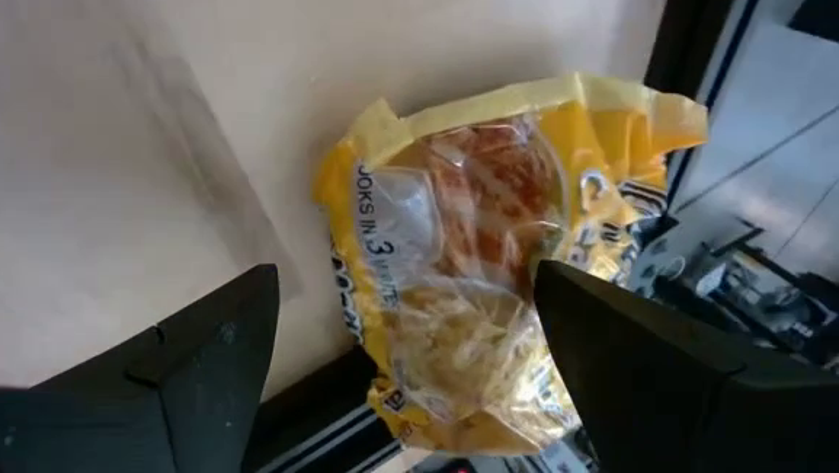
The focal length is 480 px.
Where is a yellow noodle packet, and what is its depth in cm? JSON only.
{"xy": [495, 284], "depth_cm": 11.1}
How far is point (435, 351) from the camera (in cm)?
11.7
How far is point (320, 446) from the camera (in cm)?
18.5
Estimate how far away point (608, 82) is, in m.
0.13
